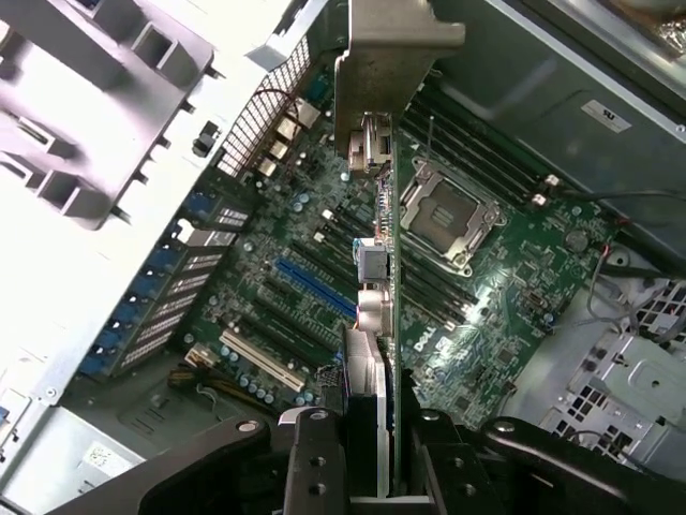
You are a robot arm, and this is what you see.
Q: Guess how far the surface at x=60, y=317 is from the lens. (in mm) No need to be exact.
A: 401 mm
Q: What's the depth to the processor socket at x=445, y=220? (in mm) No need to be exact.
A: 379 mm
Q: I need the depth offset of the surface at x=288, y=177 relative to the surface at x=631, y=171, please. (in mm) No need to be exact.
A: 67 mm
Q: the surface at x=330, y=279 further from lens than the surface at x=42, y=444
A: yes
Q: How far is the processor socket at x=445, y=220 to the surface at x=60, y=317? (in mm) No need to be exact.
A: 374 mm
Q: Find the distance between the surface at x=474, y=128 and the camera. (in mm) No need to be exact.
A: 375 mm
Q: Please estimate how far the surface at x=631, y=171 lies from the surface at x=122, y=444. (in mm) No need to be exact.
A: 389 mm
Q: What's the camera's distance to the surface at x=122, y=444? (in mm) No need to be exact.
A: 243 mm
